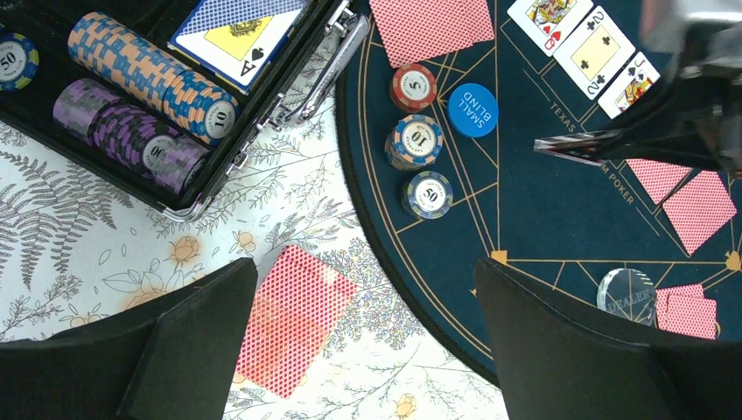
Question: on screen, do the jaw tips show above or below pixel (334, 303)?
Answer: The jaw tips appear above pixel (334, 303) in the picture.

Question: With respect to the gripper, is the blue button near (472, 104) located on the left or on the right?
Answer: To reach the blue button near (472, 104), the hand has to go right.

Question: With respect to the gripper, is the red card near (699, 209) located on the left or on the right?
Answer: To reach the red card near (699, 209), the hand has to go right.

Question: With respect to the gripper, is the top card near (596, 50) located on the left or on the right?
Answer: To reach the top card near (596, 50), the hand has to go right.

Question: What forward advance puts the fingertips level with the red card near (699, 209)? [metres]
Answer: Counting only the direction the gripper points, the red card near (699, 209) is ahead of the jaw tips by 0.181 metres.

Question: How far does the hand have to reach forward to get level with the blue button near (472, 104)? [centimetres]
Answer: The fingertips would come level with the blue button near (472, 104) after a forward move of 21.6 centimetres.

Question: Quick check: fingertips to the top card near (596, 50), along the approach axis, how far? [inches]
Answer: Depth-wise, along the approach, the top card near (596, 50) lies in front of the fingers by 11.8 inches.

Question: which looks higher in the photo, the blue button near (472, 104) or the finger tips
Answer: In the photo, the blue button near (472, 104) appears higher than the finger tips.

